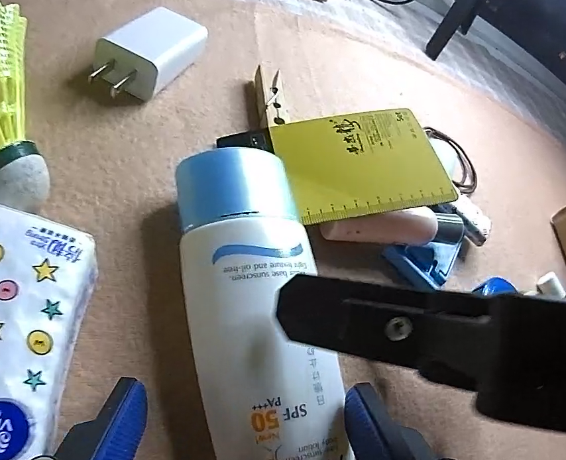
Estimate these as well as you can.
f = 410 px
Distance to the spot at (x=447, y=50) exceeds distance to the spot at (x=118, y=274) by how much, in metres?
around 0.267 m
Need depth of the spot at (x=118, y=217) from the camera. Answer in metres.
around 0.142 m
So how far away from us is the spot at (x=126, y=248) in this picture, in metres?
around 0.138 m
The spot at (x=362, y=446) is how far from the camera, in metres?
around 0.099 m
